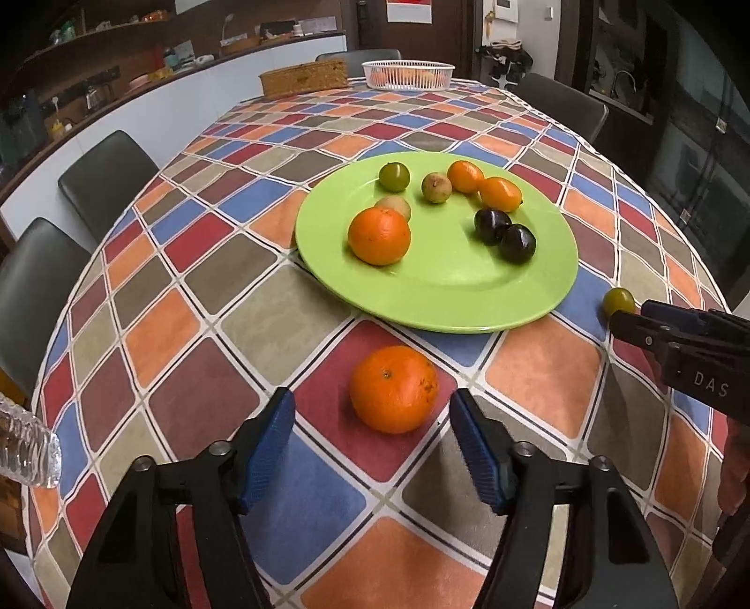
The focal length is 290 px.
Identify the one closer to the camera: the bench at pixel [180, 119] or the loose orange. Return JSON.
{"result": "loose orange"}
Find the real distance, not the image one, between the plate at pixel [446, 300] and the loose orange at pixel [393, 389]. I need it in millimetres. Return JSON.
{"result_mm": 67}
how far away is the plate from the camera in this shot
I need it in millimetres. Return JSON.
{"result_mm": 159}
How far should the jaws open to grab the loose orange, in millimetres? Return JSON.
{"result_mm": 39}
